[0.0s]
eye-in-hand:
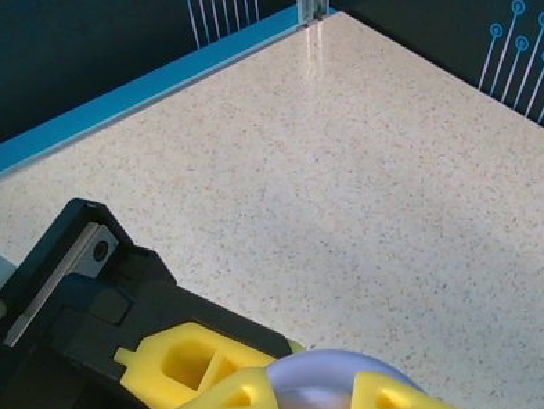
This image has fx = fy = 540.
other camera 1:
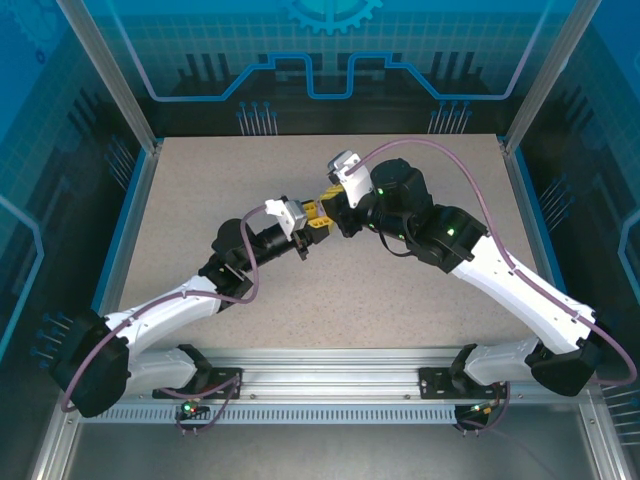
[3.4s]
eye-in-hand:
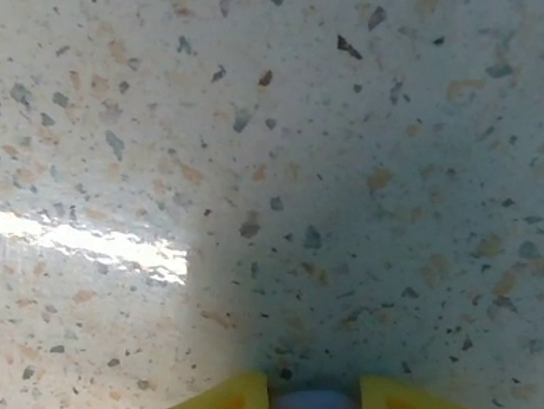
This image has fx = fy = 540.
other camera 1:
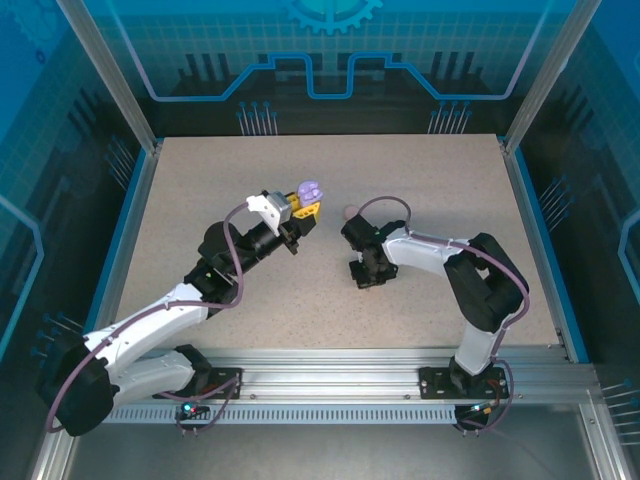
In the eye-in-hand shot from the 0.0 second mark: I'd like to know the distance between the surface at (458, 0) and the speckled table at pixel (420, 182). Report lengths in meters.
0.249
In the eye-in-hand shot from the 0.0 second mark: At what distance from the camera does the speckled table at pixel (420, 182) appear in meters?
0.604
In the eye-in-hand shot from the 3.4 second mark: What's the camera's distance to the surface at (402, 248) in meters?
0.082
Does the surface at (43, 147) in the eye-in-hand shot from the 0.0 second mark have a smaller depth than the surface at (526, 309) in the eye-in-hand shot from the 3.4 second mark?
No
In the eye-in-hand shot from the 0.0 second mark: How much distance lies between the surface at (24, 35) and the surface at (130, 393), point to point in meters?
0.636
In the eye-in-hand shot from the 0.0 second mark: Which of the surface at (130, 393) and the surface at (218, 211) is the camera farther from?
surface at (218, 211)
